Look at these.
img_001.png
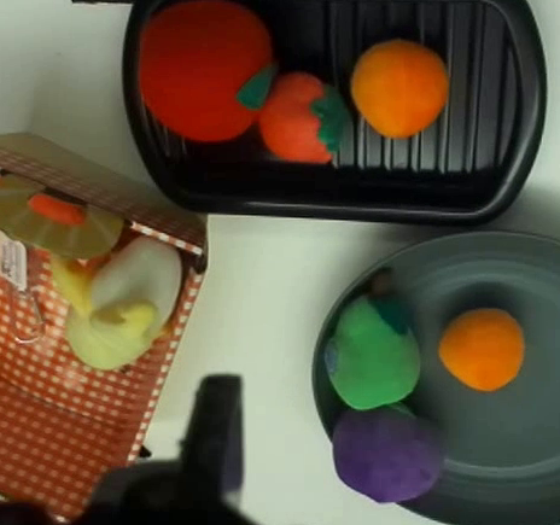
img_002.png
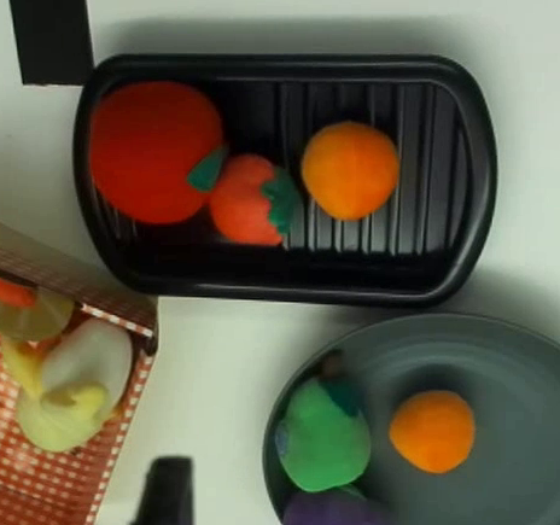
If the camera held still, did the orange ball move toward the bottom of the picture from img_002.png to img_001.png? no
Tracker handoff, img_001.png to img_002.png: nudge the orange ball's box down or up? down
